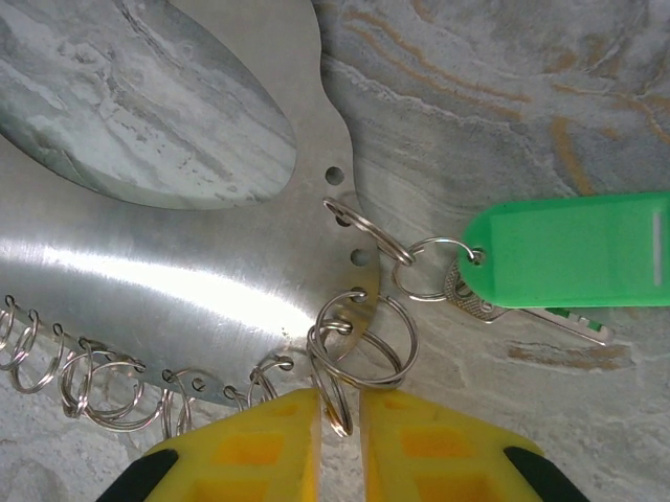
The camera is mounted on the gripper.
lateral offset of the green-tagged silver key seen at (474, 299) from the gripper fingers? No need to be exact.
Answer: 30mm right.
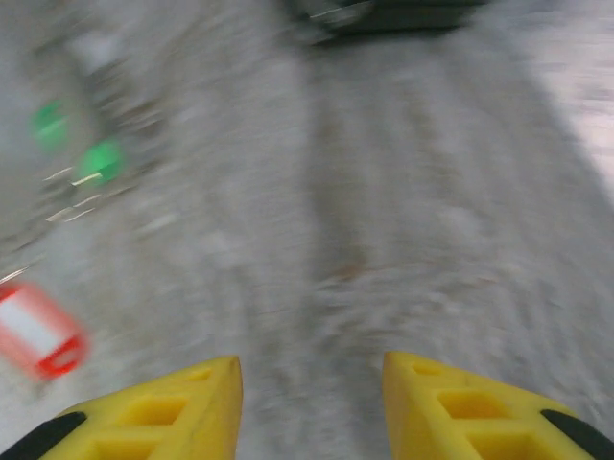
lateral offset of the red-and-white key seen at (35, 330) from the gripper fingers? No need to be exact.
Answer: 122mm left.
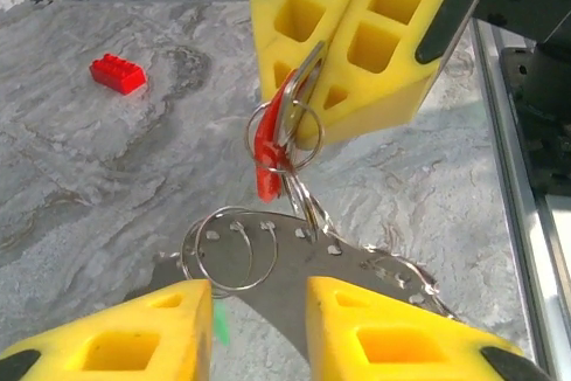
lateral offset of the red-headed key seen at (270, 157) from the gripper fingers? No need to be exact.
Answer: 3mm right.
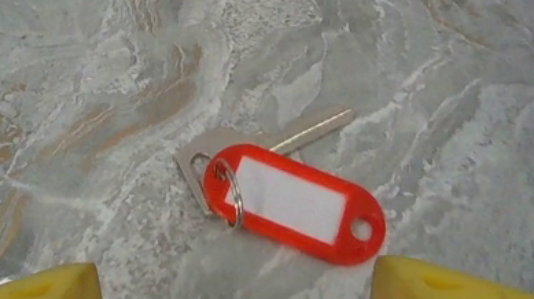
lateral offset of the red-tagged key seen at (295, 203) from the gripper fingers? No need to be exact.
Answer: 16mm right.
